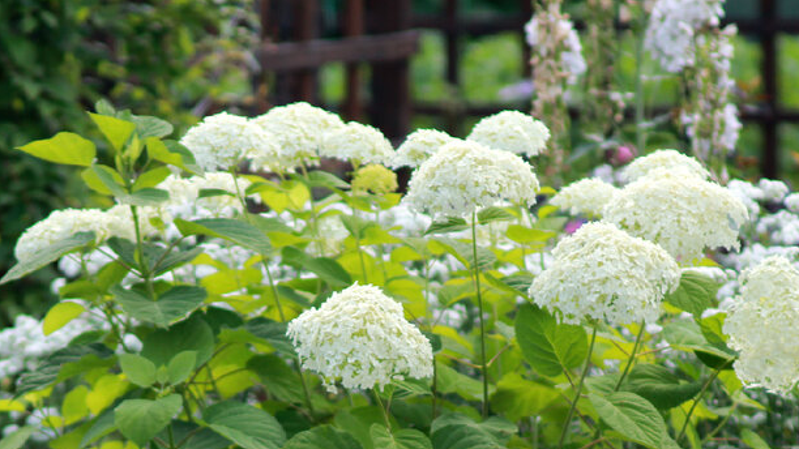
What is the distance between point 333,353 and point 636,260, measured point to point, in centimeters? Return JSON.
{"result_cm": 37.3}
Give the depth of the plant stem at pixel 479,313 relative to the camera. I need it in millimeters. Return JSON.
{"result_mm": 2829}
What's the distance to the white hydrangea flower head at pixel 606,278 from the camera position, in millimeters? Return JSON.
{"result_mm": 2465}
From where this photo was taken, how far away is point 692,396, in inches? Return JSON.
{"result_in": 108.1}
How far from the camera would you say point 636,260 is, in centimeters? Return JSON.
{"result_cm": 247.7}
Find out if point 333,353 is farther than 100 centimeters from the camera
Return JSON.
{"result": true}
